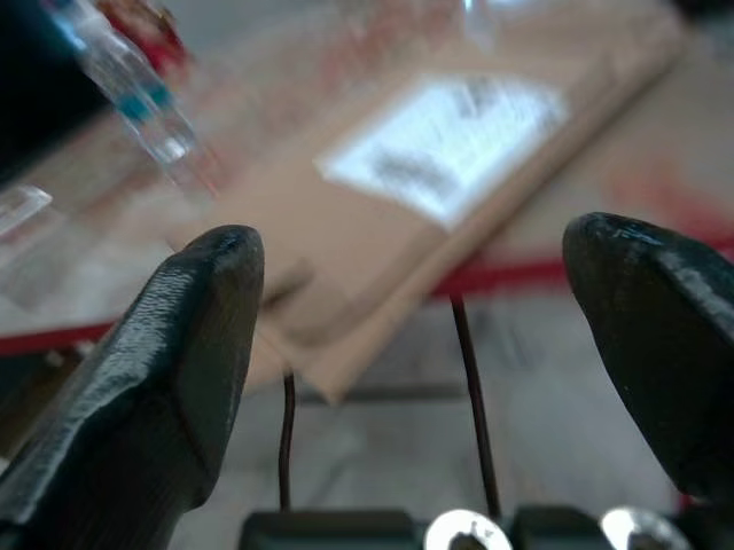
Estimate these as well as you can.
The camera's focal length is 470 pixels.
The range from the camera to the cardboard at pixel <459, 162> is 0.226 m.
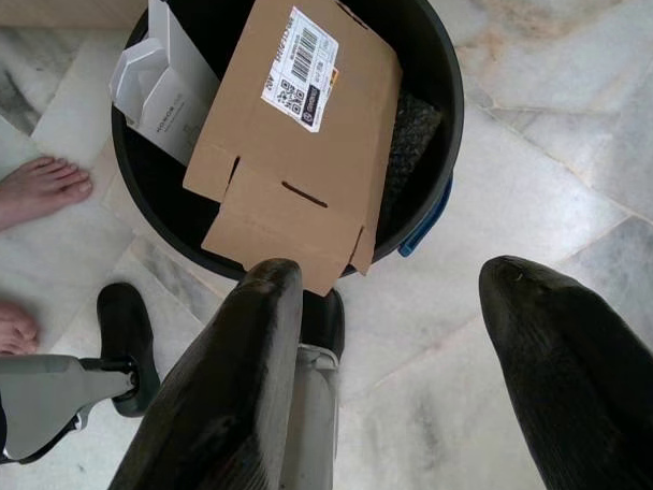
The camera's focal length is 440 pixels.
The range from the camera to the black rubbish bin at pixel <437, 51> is 0.372 m.
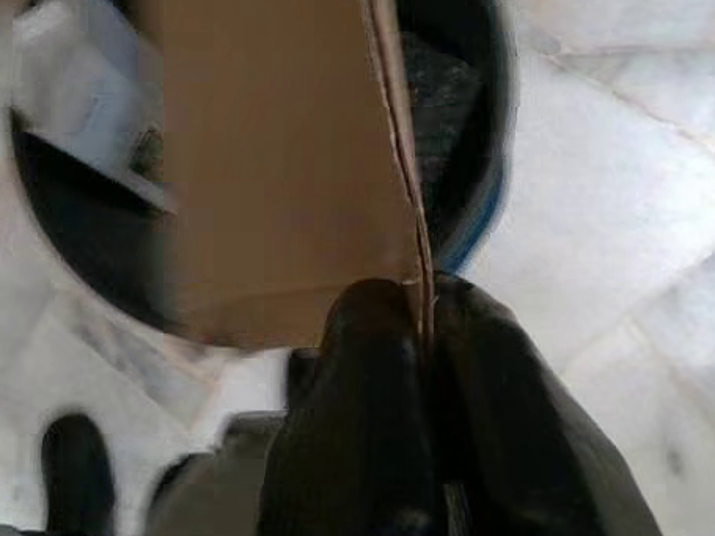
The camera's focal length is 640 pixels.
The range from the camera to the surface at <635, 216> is 0.629 m.
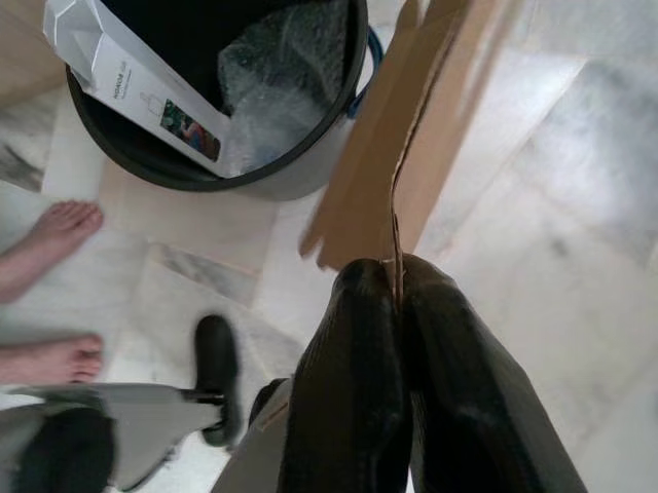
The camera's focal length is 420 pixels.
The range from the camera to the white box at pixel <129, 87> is 0.426 m.
